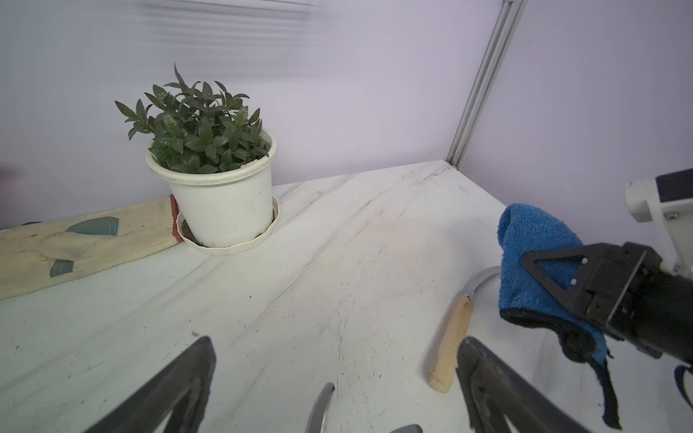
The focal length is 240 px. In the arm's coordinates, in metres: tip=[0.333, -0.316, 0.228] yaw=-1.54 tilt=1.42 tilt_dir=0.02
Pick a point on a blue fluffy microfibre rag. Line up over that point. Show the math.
Blue fluffy microfibre rag: at (530, 230)
Spot straight below the gripper: below the picture
Offset right in the picture ≈ 0.233 m
Offset up in the picture ≈ 0.176 m
Picture right, in the arm's axes = (cos(yaw), sin(yaw)) = (cos(-1.54), sin(-1.54)) = (0.031, -1.000)
Picture up, in the arm's axes = (-sin(yaw), cos(yaw)) = (1.000, 0.031)
Move = offset right × picture right + offset up × picture up = 0.233 × (0.031, -1.000) + 0.176 × (1.000, 0.031) = (0.183, -0.228) m
Target = tip + move = (0.333, -0.316) + (0.183, -0.228) = (0.516, -0.544) m
Length of the move = √(0.183² + (-0.228)²) = 0.292 m
Lined up already (within 0.02 m)? 0.292 ≥ 0.02, so no
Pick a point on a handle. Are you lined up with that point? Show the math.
Handle: at (441, 375)
Spot straight below the gripper: below the picture
Offset right in the picture ≈ 0.125 m
Offset up in the picture ≈ 0.070 m
Picture right, in the arm's axes = (cos(yaw), sin(yaw)) = (cos(-1.54), sin(-1.54)) = (0.031, -1.000)
Picture up, in the arm's axes = (-sin(yaw), cos(yaw)) = (1.000, 0.031)
Move = offset right × picture right + offset up × picture up = 0.125 × (0.031, -1.000) + 0.070 × (1.000, 0.031) = (0.074, -0.123) m
Target = tip + move = (0.333, -0.316) + (0.074, -0.123) = (0.407, -0.439) m
Length of the move = √(0.074² + (-0.123)²) = 0.144 m
Lined up (within 0.02 m)? 0.144 ≥ 0.02, so no
